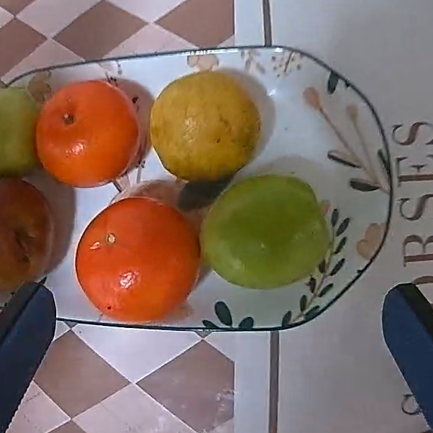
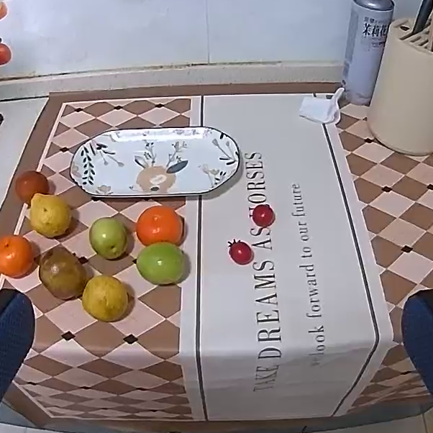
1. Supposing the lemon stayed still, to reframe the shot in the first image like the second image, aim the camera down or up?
up
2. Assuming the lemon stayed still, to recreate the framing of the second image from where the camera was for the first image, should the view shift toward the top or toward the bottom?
toward the top
